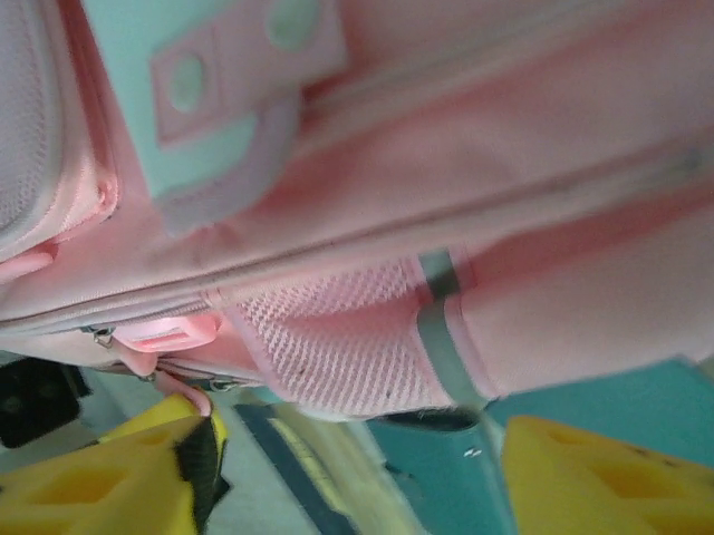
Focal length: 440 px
Distance of point (x=674, y=447) from the lens? Don't use digits.
seventeen centimetres

Where along the depth axis is point (x=129, y=338), counting from the camera? Don't use digits.
seventeen centimetres

Estimate the camera's range to point (x=287, y=322). Don't use digits.
sixteen centimetres

How much more remote from the camera is point (x=555, y=414) than point (x=214, y=326)? Don't use digits.
three centimetres

